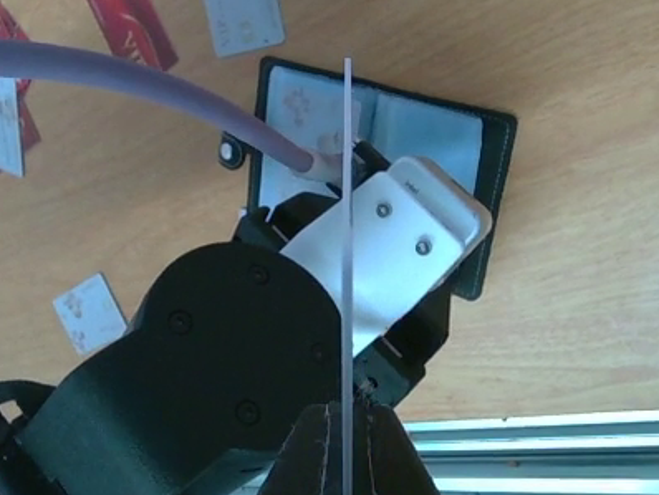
- camera-to-pixel (552,118) distance (millimetres): 305
- pixel (428,151) compared to pixel (428,408), nearer: pixel (428,151)
- pixel (404,98) camera range (millimetres): 335
